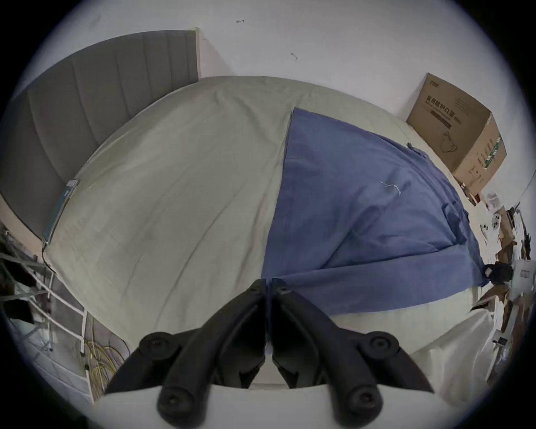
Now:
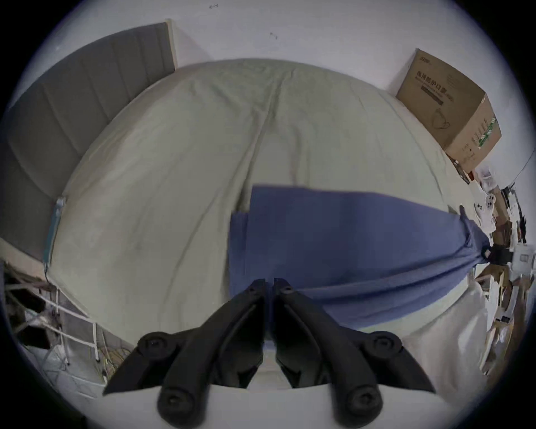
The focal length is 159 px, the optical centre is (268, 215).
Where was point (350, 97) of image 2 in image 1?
[363, 119]
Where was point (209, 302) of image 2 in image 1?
[217, 301]
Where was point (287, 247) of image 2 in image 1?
[301, 253]
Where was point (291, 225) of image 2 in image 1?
[306, 232]
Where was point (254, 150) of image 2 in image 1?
[273, 160]
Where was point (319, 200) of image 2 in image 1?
[333, 212]
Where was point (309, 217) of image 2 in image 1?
[323, 227]
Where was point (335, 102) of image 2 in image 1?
[349, 123]
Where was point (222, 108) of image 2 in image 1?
[243, 118]
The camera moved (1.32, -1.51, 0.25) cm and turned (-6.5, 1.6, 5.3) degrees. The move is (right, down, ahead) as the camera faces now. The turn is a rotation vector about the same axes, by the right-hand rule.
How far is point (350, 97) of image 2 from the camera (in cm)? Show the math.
Match in image 1: (363, 119)
Lens distortion: too large to triangulate
Depth ≈ 40.1 cm
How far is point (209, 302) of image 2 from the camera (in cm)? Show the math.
Match in image 1: (217, 301)
Lens distortion: too large to triangulate
Depth ≈ 13.1 cm
